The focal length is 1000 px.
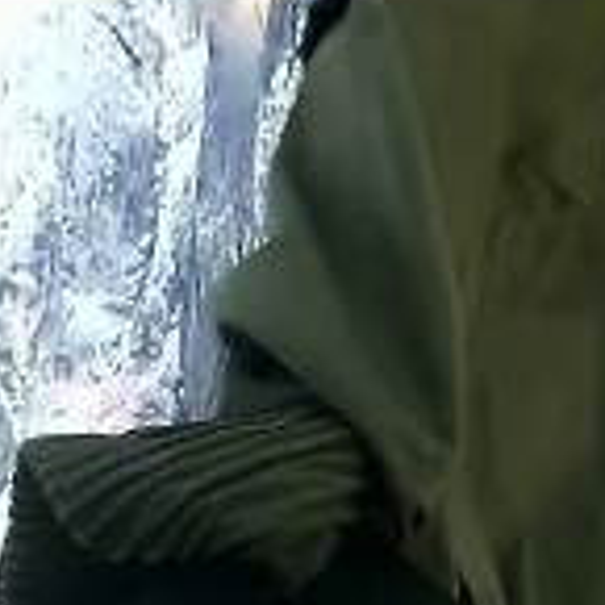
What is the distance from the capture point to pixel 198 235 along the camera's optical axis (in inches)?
11.52

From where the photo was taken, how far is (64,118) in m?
0.254

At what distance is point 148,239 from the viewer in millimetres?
281

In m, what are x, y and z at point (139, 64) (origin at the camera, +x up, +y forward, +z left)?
(0.063, 0.267, 0.043)

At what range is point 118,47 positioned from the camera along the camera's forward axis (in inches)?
10.25

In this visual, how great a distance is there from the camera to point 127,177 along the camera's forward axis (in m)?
0.273

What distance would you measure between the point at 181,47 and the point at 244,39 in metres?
0.022

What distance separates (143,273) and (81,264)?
2.1cm

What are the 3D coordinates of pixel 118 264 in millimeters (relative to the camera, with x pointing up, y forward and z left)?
(10, 275, 50)

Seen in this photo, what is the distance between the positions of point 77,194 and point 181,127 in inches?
1.51

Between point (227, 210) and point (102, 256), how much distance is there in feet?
0.148

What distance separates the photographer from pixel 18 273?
9.94 inches

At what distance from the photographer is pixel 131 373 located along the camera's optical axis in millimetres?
283

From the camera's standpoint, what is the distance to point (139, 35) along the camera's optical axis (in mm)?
264

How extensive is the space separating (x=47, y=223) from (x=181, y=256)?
45 millimetres

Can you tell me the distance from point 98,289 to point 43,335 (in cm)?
2.0

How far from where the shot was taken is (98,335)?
0.273 meters

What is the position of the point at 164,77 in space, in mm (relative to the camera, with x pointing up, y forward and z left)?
(61, 274, 37)
